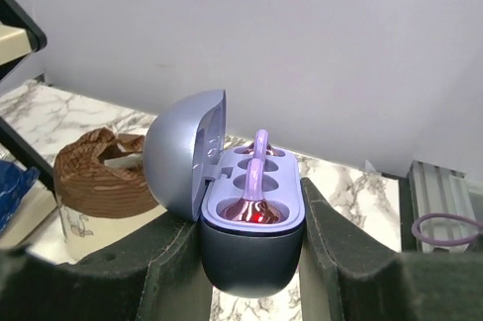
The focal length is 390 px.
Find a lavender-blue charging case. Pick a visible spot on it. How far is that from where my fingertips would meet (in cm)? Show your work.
Where the fingertips would meet: at (257, 187), depth ≈ 14.9 cm
Lavender-blue charging case: at (195, 178), depth ≈ 9.5 cm
Ahead = object depth - fingertip depth = 9.5 - 14.9 = -5.4 cm
Right of the fingertips ≈ -1.3 cm
Down from the fingertips ≈ -0.9 cm
Total distance = √(ahead² + right² + down²) = √((-5.4)² + (-1.3)² + (-0.9)²) = 5.6 cm
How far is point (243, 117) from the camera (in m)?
0.724
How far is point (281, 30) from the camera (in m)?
0.626
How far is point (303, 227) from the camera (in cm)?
10.4
